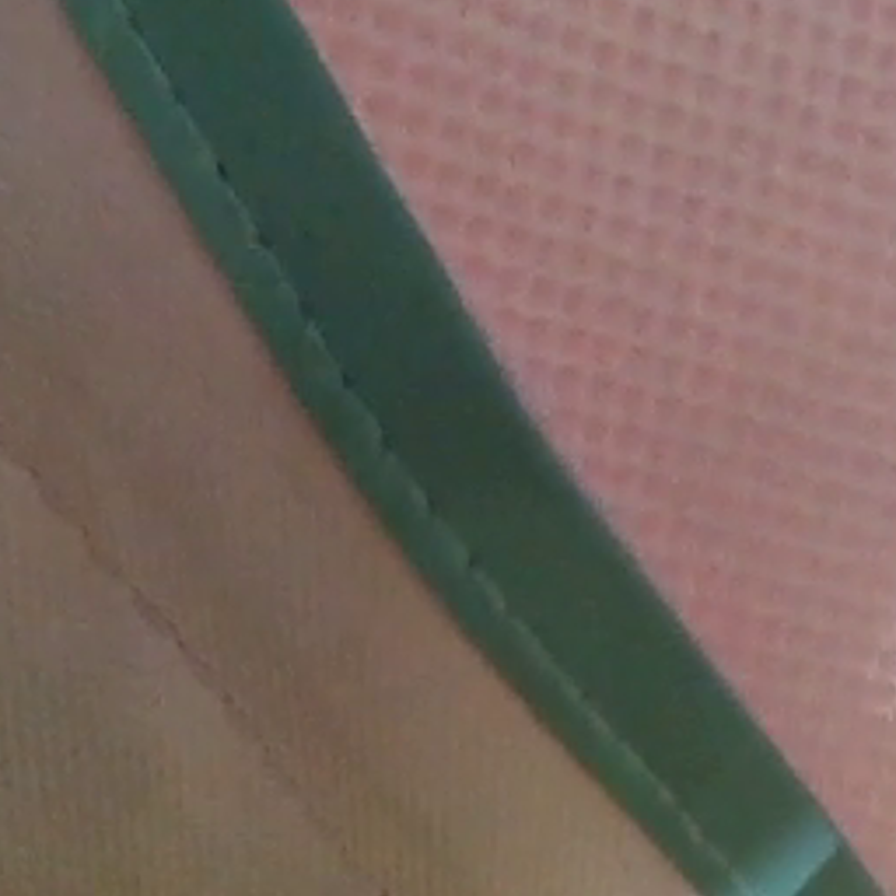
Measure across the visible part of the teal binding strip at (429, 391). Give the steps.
Actual size ≈ 1.1 cm
Opposite edges: (337, 451), (487, 355)
Apparent size = √((487 - 337)² + (451 - 355)²) = 178 px
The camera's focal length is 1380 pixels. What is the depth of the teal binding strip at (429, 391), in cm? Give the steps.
Distance = focal length · actual size / apparent size = 1380 · 1.1 / 178 = 8.5 cm
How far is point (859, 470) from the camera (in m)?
0.086
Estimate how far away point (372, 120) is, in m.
0.077
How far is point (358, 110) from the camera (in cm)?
7.7
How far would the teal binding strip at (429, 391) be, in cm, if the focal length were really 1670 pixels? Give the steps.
Distance = focal length · actual size / apparent size = 1670 · 1.1 / 178 = 10.3 cm
